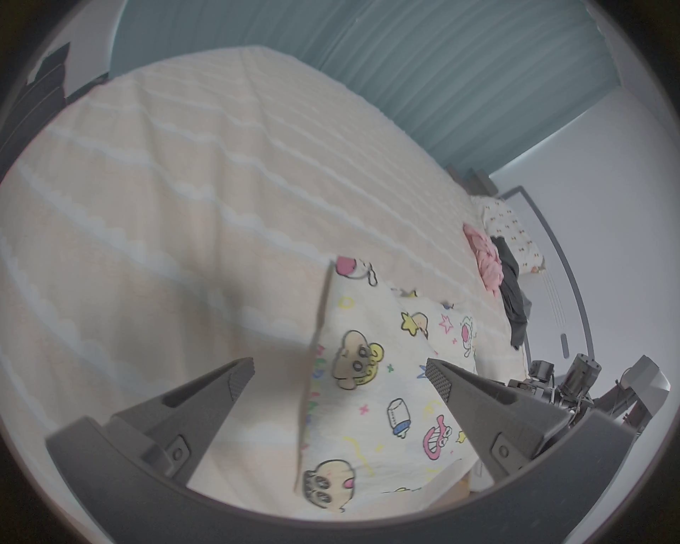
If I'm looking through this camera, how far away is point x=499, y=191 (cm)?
About 123.0 cm
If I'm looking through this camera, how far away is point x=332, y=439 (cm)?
About 9.3 cm
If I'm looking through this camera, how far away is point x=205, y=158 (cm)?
About 14.6 cm
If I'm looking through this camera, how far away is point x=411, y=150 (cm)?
About 70.9 cm
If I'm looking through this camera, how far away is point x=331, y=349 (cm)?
About 12.6 cm
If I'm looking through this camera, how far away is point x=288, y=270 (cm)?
About 15.8 cm
